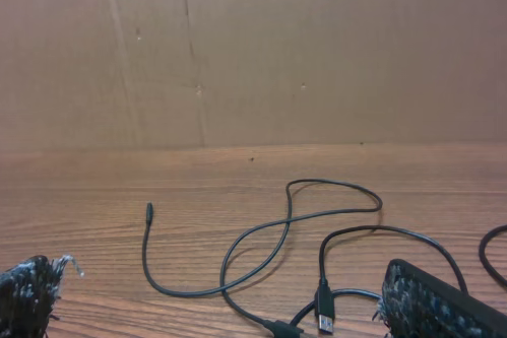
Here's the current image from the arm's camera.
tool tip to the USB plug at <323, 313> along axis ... 0.13 m
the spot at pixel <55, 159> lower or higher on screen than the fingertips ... higher
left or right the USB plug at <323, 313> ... right
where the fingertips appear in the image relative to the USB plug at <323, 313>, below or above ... above
